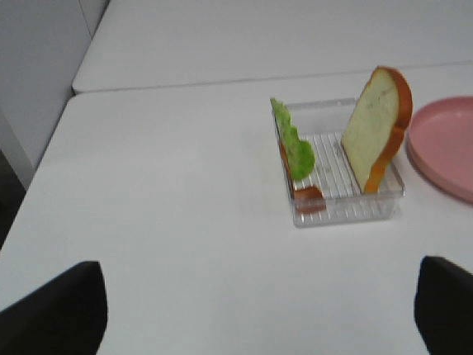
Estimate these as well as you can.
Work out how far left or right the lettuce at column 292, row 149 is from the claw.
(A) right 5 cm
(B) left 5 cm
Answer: (A)
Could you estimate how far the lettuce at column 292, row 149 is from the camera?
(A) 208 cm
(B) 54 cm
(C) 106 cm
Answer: (B)
